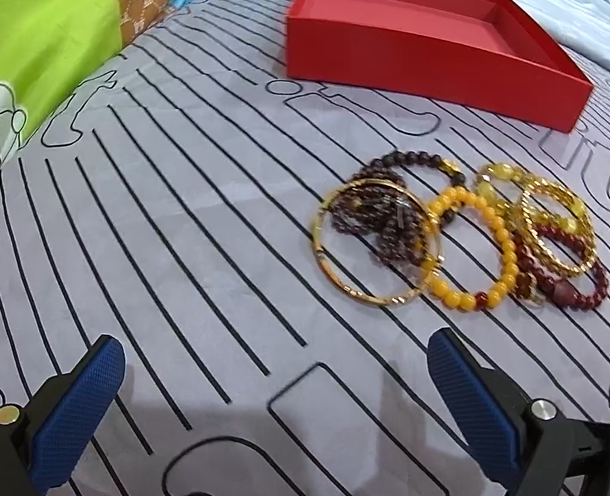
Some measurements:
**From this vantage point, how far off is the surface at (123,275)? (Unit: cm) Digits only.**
15.4

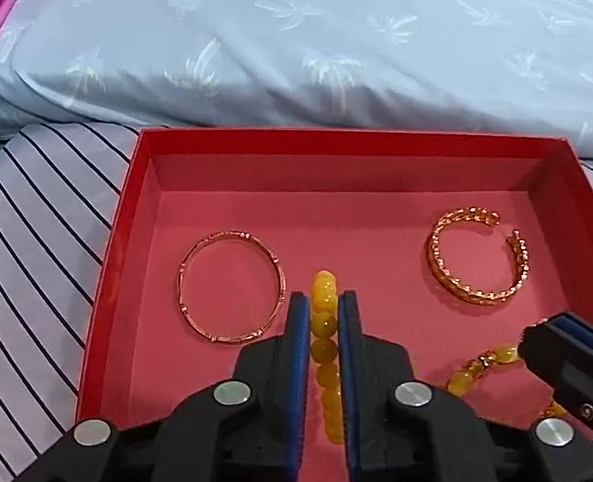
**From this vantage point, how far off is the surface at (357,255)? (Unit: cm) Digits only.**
23.9

